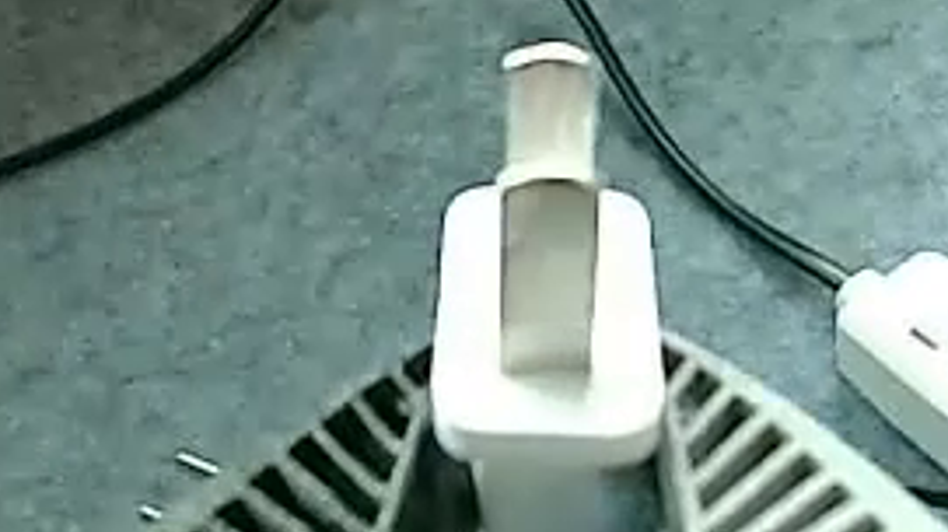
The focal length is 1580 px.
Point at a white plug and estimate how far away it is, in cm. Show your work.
Position in the image: (543, 334)
Edges: (432, 364), (659, 364)
Size in the image = 659 − 432 = 227 px
True size ≈ 1.7 cm
Depth = focal length × true size ÷ size in the image = 1580 × 1.7 ÷ 227 = 11.8 cm
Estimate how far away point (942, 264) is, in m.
0.312
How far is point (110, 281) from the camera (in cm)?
35.2
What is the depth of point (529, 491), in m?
0.120
